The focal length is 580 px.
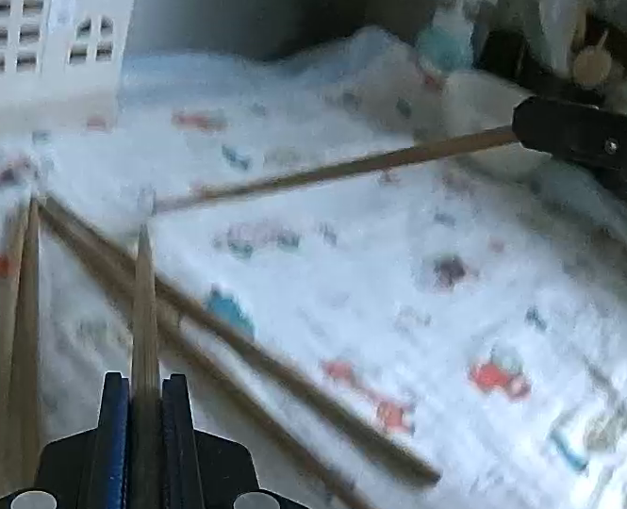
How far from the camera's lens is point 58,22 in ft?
1.049

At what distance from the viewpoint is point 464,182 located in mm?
498

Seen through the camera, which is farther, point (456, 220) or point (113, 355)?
point (456, 220)

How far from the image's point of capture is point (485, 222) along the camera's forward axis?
44.9cm

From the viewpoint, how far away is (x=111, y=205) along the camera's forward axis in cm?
31.1

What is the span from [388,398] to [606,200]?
352 mm

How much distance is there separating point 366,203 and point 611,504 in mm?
254

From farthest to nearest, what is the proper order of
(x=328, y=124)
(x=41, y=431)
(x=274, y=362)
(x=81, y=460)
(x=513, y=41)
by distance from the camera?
(x=513, y=41) > (x=328, y=124) > (x=274, y=362) > (x=41, y=431) > (x=81, y=460)

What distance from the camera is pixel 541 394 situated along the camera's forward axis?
303 mm

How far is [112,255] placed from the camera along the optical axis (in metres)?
0.272

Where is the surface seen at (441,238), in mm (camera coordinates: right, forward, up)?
(91, 405, 11)

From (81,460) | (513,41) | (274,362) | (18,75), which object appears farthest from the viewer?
(513,41)

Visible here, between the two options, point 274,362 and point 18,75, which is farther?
point 18,75

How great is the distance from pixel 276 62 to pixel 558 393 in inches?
18.07

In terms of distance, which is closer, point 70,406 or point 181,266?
point 70,406

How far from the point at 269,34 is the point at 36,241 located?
41.8 centimetres

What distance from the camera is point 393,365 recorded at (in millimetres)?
284

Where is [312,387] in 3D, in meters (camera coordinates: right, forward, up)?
(0.001, 0.248, -0.057)

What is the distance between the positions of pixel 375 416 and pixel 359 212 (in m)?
0.171

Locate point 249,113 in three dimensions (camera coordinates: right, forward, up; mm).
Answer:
(-51, 474, 117)

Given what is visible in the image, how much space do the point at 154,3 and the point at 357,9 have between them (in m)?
0.304

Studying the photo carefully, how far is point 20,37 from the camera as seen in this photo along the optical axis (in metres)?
0.305

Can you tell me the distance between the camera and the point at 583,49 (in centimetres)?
61.9
